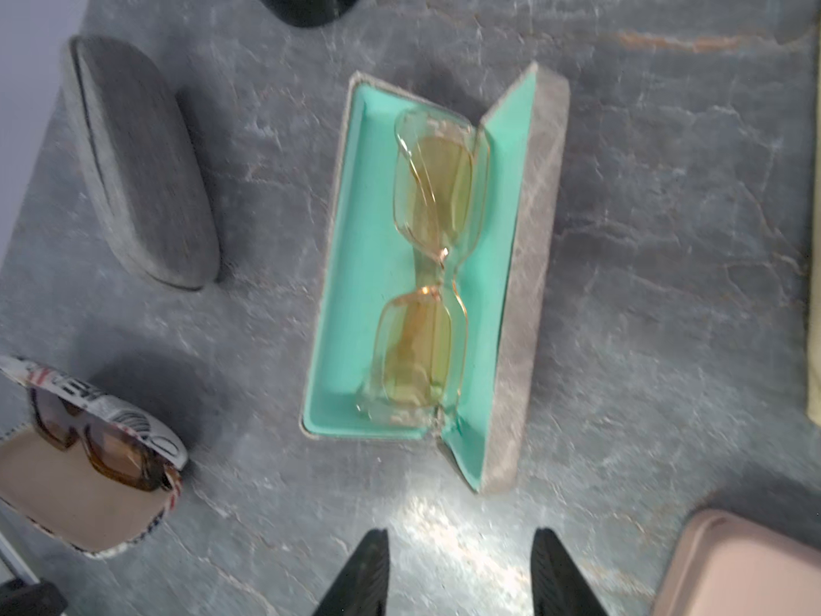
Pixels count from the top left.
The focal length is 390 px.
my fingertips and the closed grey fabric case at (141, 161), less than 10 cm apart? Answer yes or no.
No.

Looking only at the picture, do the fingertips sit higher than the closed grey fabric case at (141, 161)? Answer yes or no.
No.

